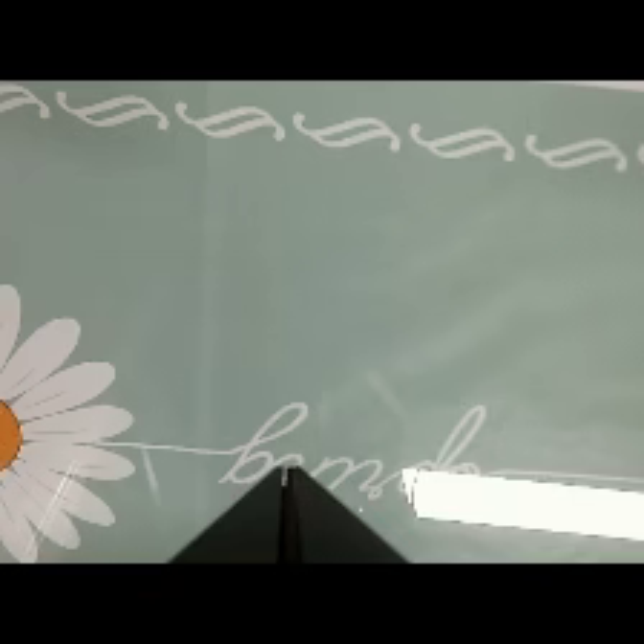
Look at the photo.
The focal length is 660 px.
Operator: Along the viewing direction, how far away is the spot at x=303, y=386?
Options: 0.242 metres | 0.459 metres
Robot: 0.242 metres
Operator: Would you say the spot at x=424, y=110 lies more than 0.4 metres from where the camera is?
Options: Yes | No
Robot: No
Operator: Between the spot at x=639, y=242 and the spot at x=303, y=386, how far is it?
Options: 0.061 metres | 0.123 metres
Robot: 0.123 metres
Operator: In this picture, how far from the camera is the spot at x=84, y=340?
Options: 0.121 metres | 0.062 metres | 0.032 metres | 0.236 metres
Robot: 0.236 metres
